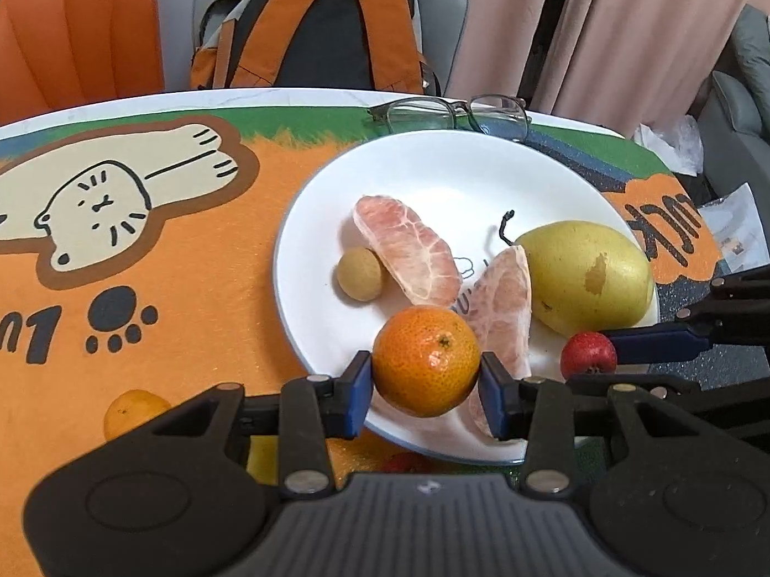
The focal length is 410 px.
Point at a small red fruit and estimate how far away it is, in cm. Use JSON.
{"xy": [588, 354], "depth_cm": 16.5}
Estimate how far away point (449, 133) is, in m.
0.260
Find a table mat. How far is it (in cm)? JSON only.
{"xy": [210, 226], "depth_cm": 23.8}
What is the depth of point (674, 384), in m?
0.127
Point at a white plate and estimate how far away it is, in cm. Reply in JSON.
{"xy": [554, 171], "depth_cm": 25.9}
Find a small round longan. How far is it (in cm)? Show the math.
Location: (359, 274)
Edge pixels: (340, 259), (382, 290)
Span in pixels = √((382 − 340)² + (290 − 259)²) = 52 px
Physical span ≈ 2.6 cm
Depth = focal length × physical span / span in pixels = 410 × 2.6 / 52 = 20.5 cm
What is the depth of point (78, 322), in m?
0.180
